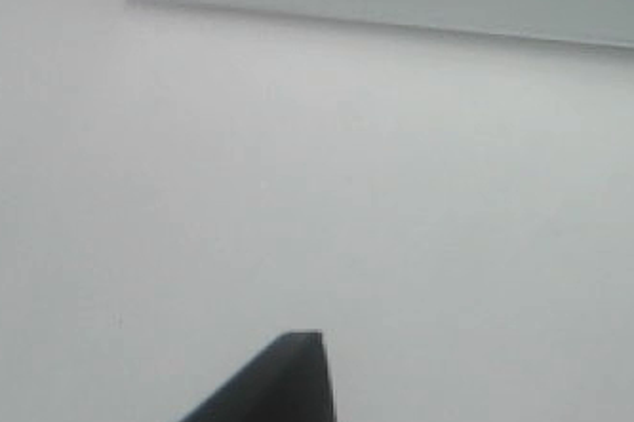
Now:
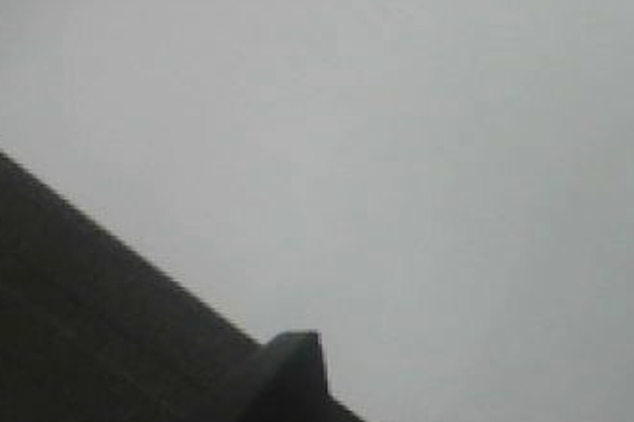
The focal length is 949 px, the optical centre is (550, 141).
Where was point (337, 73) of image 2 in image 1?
out of view
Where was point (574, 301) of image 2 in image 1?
out of view
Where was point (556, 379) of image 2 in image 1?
out of view
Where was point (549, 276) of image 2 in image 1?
out of view
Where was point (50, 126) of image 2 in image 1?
out of view
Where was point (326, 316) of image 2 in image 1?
out of view
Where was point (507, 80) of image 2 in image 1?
out of view
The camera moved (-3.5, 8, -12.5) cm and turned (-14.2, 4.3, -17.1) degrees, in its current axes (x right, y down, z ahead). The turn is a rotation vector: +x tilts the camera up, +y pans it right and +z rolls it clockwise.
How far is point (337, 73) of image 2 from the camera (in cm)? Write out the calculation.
Match in image 1: out of view, so can't triangulate
Depth ≈ 40.3 cm
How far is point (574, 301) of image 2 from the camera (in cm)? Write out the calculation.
Match in image 1: out of view, so can't triangulate
Depth ≈ 35.6 cm
